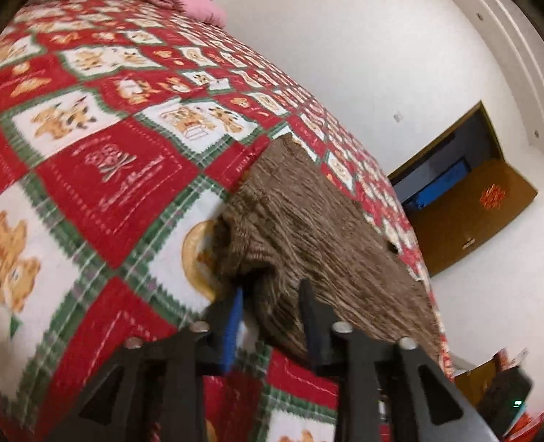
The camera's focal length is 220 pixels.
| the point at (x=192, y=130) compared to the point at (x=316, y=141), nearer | the point at (x=192, y=130) |
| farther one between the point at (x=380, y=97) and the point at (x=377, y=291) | the point at (x=380, y=97) |
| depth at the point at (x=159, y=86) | 194 mm |
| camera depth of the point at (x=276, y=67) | 966 mm |
